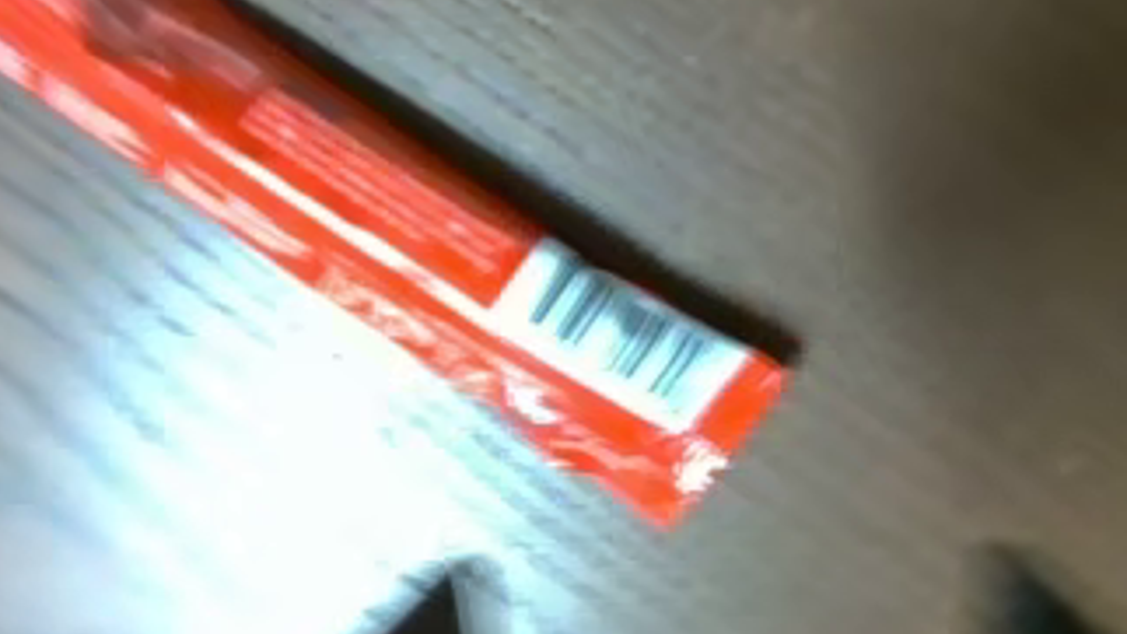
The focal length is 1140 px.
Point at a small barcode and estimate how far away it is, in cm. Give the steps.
Position in the image: (621, 338)
Edges: (515, 281), (717, 394)
Size in pixels = √((717 − 515)² + (394 − 281)²) = 231 px
Physical size ≈ 3.2 cm
Depth = focal length × physical size / size in pixels = 1140 × 3.2 / 231 = 15.8 cm
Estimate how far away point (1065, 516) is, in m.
0.168
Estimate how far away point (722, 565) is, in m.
0.173
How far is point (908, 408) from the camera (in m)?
0.167
